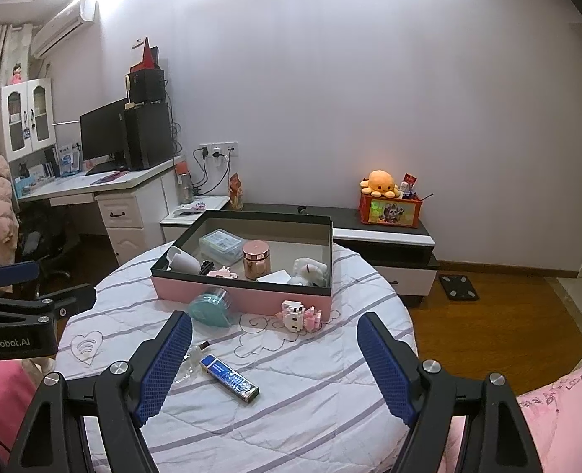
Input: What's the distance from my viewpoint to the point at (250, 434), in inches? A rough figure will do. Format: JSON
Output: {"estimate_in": 8}
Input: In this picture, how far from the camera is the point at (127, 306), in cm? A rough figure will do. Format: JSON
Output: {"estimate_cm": 35}
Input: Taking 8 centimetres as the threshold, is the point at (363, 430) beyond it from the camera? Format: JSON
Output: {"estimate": true}
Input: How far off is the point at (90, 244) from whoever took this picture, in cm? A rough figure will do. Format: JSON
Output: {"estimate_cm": 192}
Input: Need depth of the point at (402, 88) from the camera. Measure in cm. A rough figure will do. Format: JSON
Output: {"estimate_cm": 117}
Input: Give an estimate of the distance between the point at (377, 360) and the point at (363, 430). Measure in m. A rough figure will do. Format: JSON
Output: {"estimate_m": 0.19}
